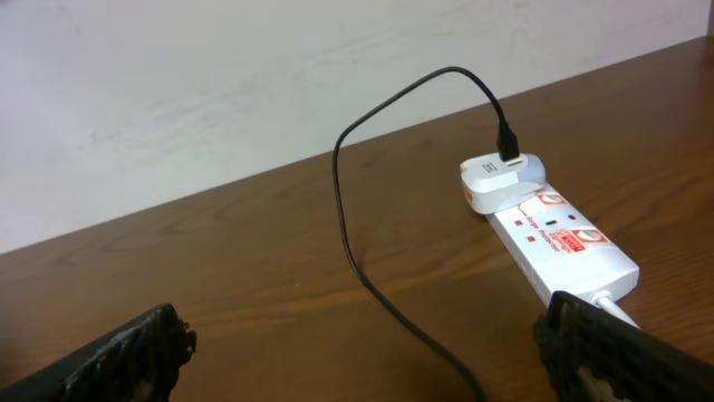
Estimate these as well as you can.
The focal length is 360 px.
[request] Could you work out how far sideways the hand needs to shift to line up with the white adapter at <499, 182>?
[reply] Best guess: 126 mm right.
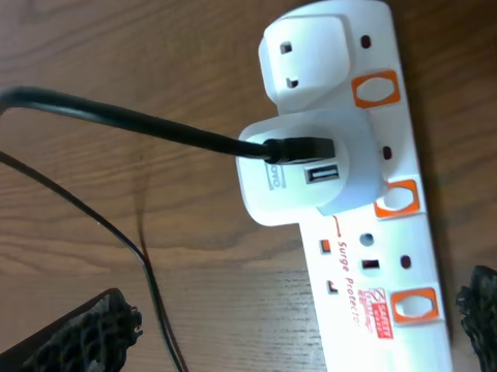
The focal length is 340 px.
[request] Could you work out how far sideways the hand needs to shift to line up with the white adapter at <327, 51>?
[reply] Best guess: 21 mm right.
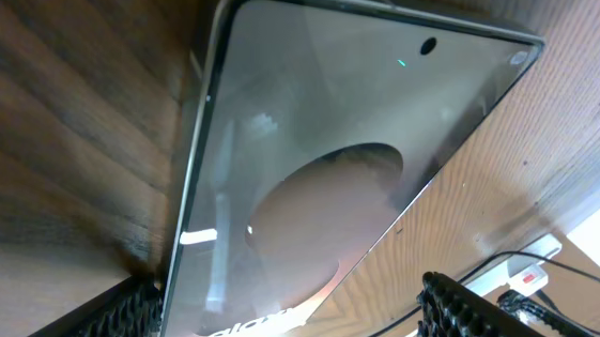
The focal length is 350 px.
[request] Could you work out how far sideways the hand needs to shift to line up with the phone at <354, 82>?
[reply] Best guess: 13 mm right.
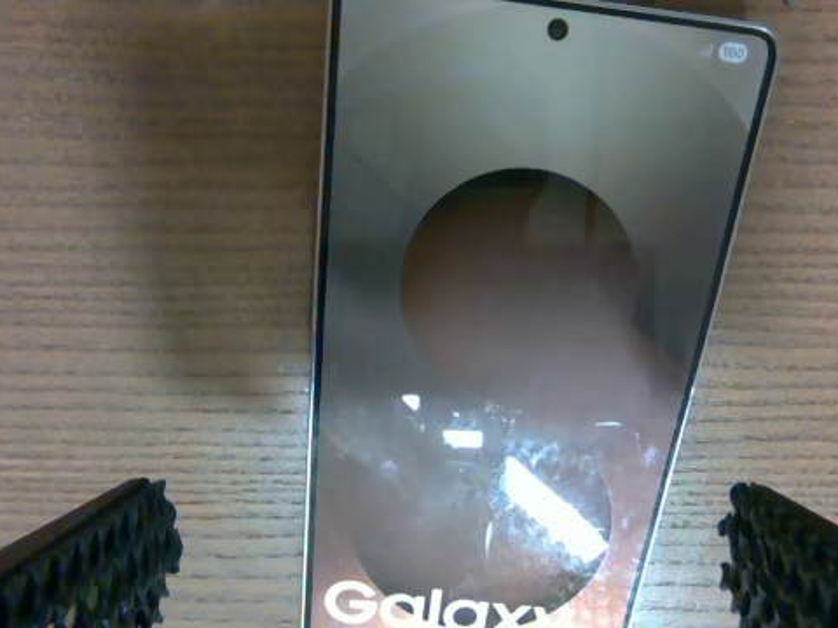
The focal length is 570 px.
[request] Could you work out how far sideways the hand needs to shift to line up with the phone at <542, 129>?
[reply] Best guess: 15 mm right.
